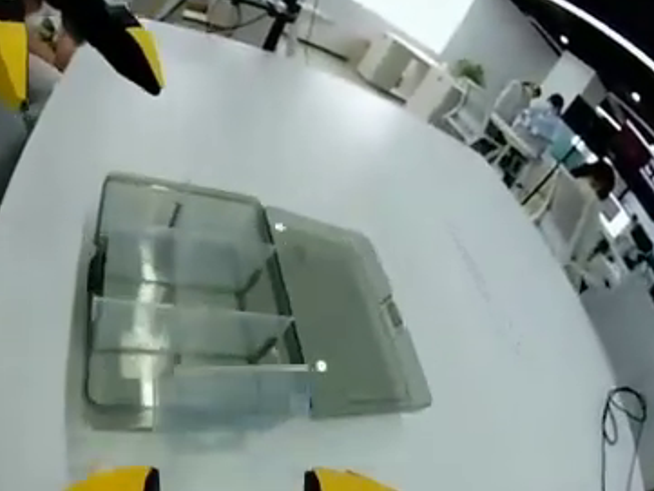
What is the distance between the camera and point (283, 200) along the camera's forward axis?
38.5 cm

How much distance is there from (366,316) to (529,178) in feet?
13.799

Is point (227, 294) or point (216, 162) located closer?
point (227, 294)

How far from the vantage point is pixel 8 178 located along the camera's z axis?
0.796ft

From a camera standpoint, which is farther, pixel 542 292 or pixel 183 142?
pixel 542 292

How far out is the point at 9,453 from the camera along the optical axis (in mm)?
117

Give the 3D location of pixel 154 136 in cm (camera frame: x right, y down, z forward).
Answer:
(-16.9, -11.7, 35.3)

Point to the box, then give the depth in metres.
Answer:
[196, 321], 0.189 metres

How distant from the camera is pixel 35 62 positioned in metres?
0.754

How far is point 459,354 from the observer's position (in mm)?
377

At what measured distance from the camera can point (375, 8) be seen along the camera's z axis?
4334mm

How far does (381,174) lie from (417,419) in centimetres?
37.8

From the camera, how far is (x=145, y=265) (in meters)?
0.223

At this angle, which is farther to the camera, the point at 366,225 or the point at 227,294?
the point at 366,225

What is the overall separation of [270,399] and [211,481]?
0.189 ft

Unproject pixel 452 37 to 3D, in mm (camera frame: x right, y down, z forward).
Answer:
(1939, -2971, 4724)

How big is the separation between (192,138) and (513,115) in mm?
4549

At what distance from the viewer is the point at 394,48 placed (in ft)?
13.761
